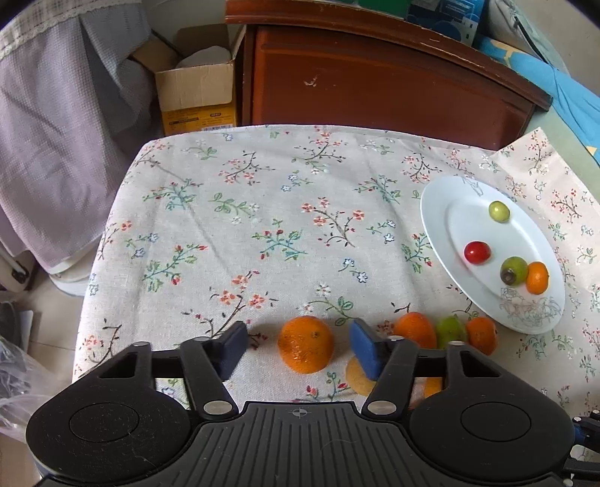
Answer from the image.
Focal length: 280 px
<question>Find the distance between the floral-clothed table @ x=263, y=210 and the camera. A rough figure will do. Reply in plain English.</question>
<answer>The z-distance from the camera to the floral-clothed table @ x=263, y=210 is 0.23 meters.</answer>
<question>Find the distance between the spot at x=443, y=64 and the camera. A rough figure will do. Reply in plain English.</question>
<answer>The z-distance from the camera to the spot at x=443, y=64 is 0.25 meters.</answer>
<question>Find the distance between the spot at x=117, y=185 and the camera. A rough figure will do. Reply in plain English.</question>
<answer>The z-distance from the camera to the spot at x=117, y=185 is 0.37 meters.</answer>
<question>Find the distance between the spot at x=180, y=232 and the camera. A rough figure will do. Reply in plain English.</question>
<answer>The z-distance from the camera to the spot at x=180, y=232 is 0.21 meters.</answer>
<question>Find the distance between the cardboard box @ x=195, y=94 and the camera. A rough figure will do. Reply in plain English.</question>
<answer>The z-distance from the camera to the cardboard box @ x=195, y=94 is 0.35 meters.</answer>
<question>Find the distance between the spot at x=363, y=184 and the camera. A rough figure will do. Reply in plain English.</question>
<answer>The z-distance from the camera to the spot at x=363, y=184 is 0.27 meters.</answer>
